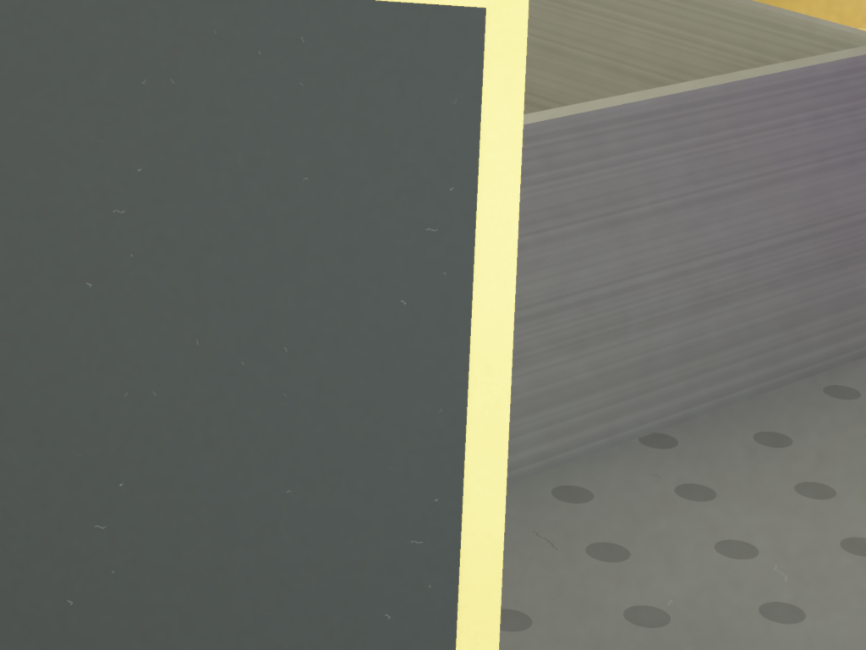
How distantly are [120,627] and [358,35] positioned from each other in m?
0.13

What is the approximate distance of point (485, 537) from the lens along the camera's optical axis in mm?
494

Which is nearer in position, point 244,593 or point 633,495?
point 244,593

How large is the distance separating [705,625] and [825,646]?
34 millimetres

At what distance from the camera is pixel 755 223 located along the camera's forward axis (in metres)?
0.81

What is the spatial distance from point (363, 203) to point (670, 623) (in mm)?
223

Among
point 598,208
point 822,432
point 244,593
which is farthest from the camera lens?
point 822,432

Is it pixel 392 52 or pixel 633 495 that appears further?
pixel 633 495

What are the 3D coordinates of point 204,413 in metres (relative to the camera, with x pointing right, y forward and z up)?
(-0.047, 0.491, -0.018)

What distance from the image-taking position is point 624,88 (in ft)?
3.06

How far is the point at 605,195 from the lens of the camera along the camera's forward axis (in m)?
0.74

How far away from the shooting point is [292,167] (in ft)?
1.63

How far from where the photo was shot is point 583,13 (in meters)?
0.94

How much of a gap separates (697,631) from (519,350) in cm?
11.3

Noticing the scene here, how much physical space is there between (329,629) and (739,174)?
34.5 cm

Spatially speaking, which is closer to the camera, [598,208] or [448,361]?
[448,361]

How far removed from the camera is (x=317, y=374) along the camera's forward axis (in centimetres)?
49.3

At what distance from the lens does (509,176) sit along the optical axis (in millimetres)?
500

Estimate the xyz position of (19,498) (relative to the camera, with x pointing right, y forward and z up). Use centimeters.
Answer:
(-8.5, 48.6, -3.5)

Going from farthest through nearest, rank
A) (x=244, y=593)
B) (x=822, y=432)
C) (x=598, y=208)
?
(x=822, y=432) → (x=598, y=208) → (x=244, y=593)

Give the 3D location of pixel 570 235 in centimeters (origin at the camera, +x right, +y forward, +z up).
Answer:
(4.3, 73.6, 2.8)

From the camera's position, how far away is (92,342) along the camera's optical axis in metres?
0.49

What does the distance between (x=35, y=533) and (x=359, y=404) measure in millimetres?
72
